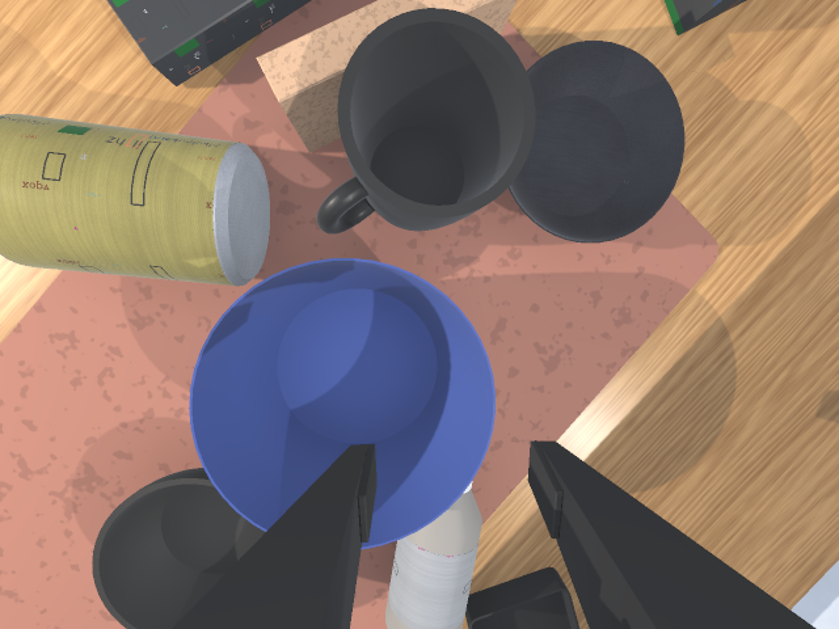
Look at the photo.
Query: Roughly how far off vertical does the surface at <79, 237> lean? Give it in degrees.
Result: 57
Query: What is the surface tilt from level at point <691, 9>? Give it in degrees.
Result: 90
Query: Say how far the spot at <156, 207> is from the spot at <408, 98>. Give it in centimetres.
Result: 13.6
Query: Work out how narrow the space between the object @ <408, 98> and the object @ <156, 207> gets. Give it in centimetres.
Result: 3.8
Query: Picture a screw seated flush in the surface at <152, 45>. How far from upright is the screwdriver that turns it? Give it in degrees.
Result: 0
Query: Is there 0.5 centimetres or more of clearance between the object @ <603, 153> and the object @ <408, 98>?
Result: yes
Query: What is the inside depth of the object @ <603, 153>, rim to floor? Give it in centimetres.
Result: 2.4
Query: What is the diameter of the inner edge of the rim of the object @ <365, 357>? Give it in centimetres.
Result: 13.3
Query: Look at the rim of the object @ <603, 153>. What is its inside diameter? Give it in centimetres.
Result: 11.2
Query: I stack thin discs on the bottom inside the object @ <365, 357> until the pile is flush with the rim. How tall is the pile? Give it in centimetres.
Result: 7.8
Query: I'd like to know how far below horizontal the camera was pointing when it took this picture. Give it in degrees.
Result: 82
